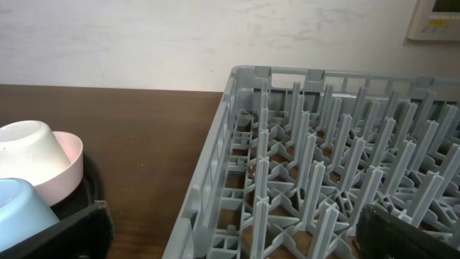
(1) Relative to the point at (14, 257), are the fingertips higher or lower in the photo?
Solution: higher
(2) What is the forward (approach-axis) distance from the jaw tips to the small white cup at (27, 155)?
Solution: about 16.4 cm
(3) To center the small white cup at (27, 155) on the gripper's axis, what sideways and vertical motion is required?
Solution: 22.4 cm to the left, 7.8 cm down
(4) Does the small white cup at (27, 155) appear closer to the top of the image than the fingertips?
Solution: yes
